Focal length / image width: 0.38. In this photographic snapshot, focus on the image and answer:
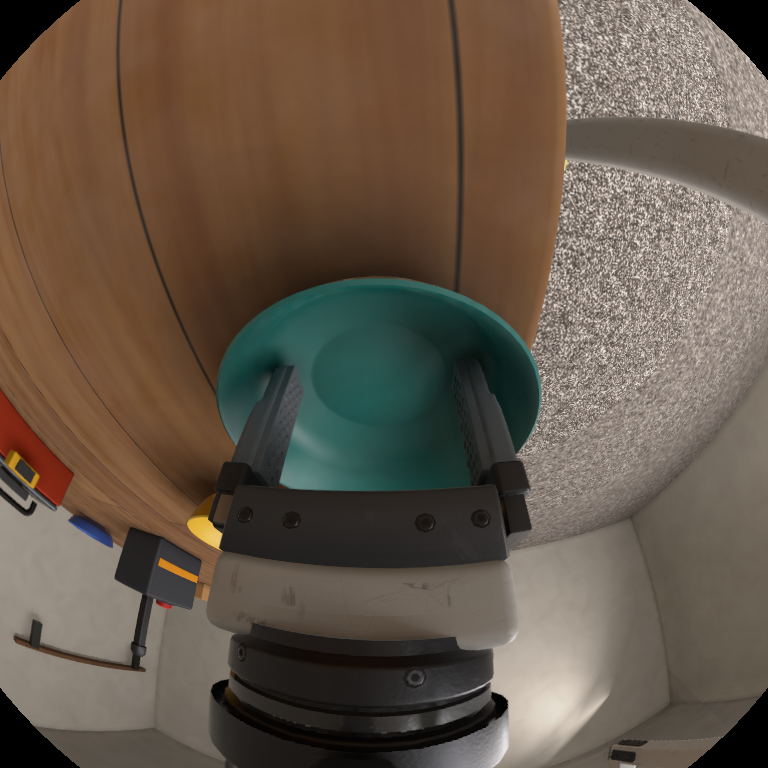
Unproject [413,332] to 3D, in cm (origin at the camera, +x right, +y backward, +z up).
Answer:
(1.3, -13.0, 2.3)

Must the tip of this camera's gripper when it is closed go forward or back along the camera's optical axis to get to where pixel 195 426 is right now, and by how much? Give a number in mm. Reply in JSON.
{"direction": "forward", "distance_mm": 58}

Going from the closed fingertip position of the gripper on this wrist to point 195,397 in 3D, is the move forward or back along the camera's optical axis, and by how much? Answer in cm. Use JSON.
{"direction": "forward", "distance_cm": 3.7}

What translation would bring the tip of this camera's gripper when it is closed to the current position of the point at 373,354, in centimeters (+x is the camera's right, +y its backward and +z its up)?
(-0.1, -0.7, 1.0)

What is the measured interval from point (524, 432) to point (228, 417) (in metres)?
0.133

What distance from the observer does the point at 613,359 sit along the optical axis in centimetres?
113.8

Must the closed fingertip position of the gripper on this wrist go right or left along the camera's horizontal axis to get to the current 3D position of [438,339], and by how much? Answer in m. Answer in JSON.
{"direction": "right", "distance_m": 0.028}

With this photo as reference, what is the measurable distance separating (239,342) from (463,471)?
132 millimetres

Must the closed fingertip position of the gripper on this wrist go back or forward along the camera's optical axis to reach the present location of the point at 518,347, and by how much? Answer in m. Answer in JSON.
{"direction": "back", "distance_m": 0.040}

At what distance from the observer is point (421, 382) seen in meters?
0.150

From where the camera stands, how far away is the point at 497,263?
0.113m

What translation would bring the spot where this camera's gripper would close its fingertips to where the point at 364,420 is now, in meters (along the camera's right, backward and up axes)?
(-0.007, -0.039, -0.025)

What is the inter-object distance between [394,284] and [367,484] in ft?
0.433

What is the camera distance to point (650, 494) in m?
2.604

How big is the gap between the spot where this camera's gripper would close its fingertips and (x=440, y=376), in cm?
3.6

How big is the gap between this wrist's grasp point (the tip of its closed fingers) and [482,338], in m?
0.049

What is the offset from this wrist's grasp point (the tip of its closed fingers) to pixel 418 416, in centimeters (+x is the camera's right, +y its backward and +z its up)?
(2.4, -3.7, -2.2)

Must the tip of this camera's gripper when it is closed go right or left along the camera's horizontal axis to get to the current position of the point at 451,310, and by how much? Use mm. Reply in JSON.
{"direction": "right", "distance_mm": 30}

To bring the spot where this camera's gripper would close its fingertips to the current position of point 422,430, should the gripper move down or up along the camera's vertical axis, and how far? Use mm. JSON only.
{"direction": "down", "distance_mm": 31}

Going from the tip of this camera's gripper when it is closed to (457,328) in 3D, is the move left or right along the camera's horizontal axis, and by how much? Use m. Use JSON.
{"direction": "right", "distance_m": 0.035}
